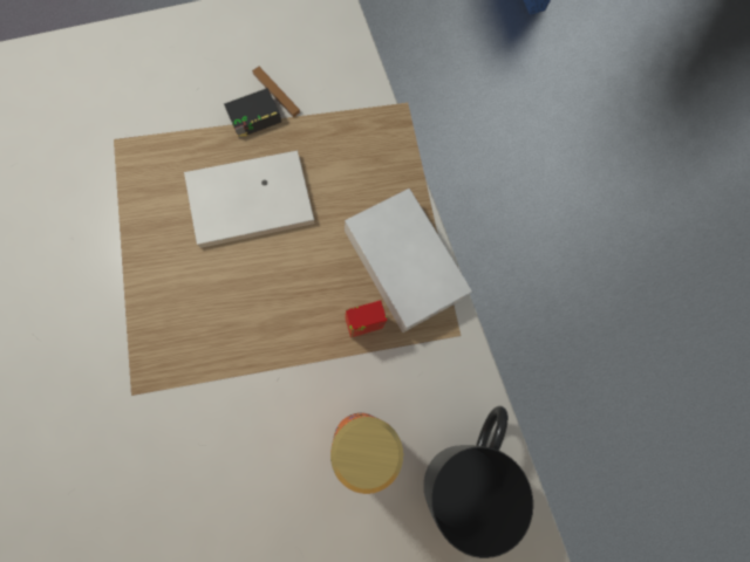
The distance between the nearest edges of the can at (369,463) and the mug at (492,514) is 0.039 m.
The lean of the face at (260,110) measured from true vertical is 90°.
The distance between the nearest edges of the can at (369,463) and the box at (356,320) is 0.075 m.
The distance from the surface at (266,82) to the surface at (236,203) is 0.154 m.
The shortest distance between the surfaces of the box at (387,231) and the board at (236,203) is 0.034 m.
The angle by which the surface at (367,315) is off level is 0°.
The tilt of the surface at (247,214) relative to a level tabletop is 0°.
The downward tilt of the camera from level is 76°.
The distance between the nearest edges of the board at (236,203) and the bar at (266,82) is 0.048 m.
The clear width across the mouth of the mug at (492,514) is 0.084 m.
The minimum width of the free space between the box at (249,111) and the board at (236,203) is 0.034 m.
